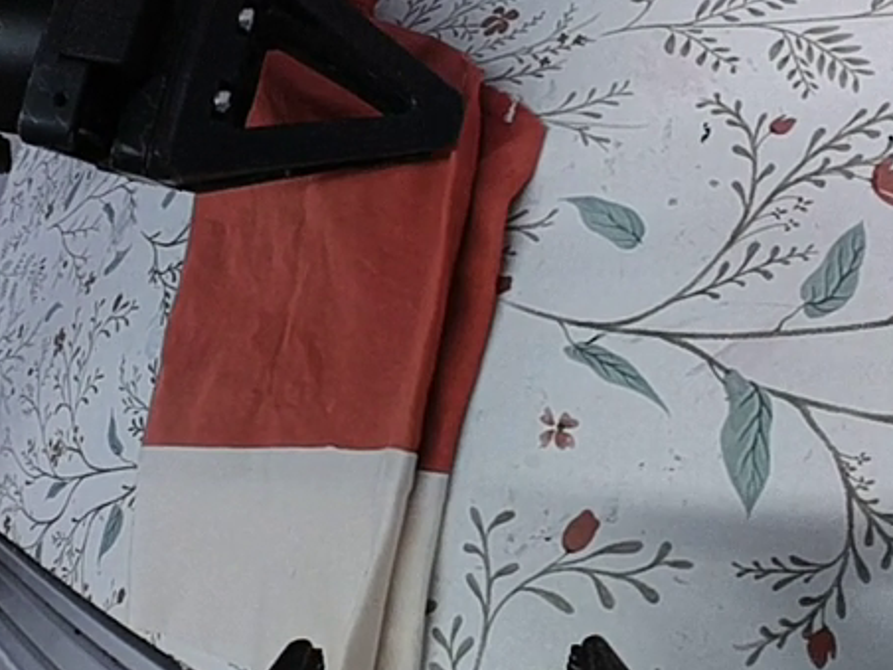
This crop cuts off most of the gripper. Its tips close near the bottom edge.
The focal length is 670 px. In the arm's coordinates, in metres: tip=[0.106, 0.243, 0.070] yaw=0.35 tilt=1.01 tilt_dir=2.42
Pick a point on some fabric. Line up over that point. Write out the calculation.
Fabric: at (334, 309)
Spot straight below the gripper: (605, 637)
Gap right in the image ≈ -0.081 m
Gap up in the image ≈ 0.101 m
Image right, in the arm's axes = (cos(yaw), sin(yaw)) = (cos(0.35), sin(0.35)) = (0.939, 0.343)
Image up, in the arm's axes = (-sin(yaw), cos(yaw)) = (-0.343, 0.939)
Move = gap right × image right + gap up × image up = -0.081 × (0.939, 0.343) + 0.101 × (-0.343, 0.939) = (-0.111, 0.067) m
Target = tip + move = (0.106, 0.243) + (-0.111, 0.067) = (-0.005, 0.310) m
Distance to move = √((-0.111)² + 0.067²) = 0.130 m
Lined up before the move (within 0.02 m)? 0.130 ≥ 0.02, so no
